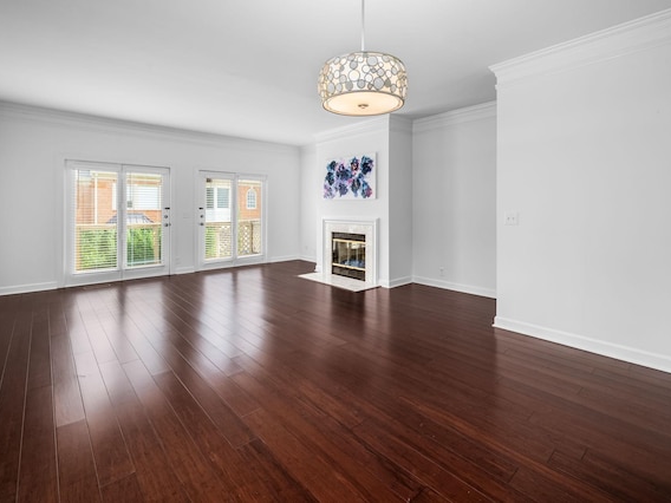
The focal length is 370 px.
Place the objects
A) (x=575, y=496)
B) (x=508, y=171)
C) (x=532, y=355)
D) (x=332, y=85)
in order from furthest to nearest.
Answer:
(x=508, y=171), (x=532, y=355), (x=332, y=85), (x=575, y=496)

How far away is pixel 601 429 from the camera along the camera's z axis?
208cm

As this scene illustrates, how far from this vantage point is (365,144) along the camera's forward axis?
6.09m

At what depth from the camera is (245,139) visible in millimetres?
7738

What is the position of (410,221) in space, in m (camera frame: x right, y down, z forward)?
(1.28, -0.51, 6.18)

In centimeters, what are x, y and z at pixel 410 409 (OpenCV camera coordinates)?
(48, 100, 230)

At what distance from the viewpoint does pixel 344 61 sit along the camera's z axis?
2068 mm

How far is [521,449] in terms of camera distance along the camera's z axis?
191 cm

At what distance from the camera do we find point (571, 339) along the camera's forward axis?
3336 millimetres

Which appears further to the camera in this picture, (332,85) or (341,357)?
(341,357)

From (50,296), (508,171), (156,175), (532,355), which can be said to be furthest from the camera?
(156,175)

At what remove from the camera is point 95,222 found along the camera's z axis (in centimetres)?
609

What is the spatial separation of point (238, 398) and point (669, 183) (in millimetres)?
3598

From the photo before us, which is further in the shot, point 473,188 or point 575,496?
point 473,188

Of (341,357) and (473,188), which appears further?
(473,188)

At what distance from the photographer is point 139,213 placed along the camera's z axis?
6.53 metres

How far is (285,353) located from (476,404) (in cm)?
160

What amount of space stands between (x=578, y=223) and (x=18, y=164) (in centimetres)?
716

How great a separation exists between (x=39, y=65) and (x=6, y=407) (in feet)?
11.3

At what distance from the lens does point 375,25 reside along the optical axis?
2.95 m

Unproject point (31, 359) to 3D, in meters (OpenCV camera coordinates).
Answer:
(-2.52, 0.90, 3.10)

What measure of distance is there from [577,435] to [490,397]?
1.69ft

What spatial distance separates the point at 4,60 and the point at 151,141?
9.30 ft
